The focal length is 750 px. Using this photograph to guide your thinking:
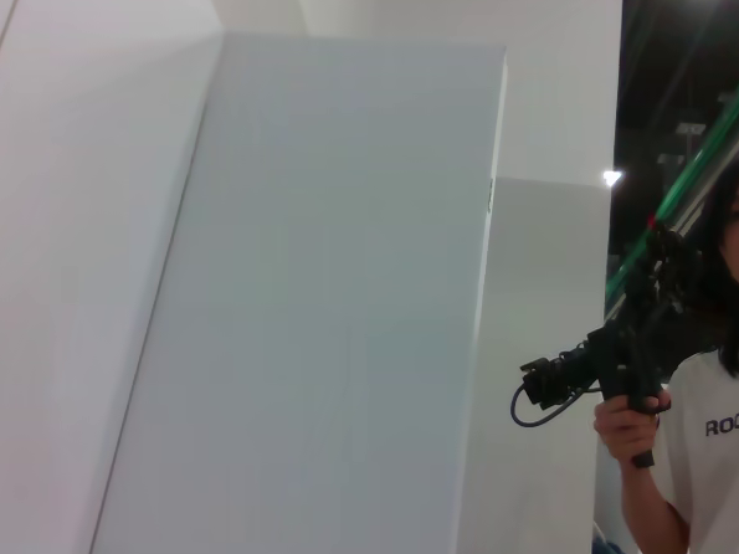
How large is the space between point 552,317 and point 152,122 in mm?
1315

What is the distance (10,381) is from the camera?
24.27 inches

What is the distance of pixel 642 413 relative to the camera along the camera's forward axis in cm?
93.0

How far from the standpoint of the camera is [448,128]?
93.7 cm

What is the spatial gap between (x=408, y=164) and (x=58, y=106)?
1.343ft

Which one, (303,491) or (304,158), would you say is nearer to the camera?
(303,491)

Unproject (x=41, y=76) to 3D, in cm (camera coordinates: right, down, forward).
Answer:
(-27.0, -16.6, 62.9)

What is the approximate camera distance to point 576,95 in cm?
214.3

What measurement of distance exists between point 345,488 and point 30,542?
0.970 ft

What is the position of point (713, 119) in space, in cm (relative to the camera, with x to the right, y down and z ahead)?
(206.3, -94.4, 463.0)

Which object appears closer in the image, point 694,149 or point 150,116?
point 150,116

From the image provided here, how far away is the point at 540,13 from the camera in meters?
2.252

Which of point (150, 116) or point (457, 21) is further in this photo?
point (457, 21)

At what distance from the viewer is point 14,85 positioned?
595 mm

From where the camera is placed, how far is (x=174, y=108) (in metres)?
0.885

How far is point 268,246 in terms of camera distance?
88.4 cm

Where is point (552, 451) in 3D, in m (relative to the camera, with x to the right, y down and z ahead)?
(0.420, 0.403, 1.750)

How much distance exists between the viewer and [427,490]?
0.774m

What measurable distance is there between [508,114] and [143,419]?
62.53 inches

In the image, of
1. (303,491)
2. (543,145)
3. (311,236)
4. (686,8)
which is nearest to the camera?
(303,491)

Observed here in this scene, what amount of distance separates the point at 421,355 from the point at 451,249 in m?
0.134

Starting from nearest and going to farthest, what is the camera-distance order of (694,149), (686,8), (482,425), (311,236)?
(311,236)
(482,425)
(686,8)
(694,149)

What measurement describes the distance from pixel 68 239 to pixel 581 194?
159.7cm
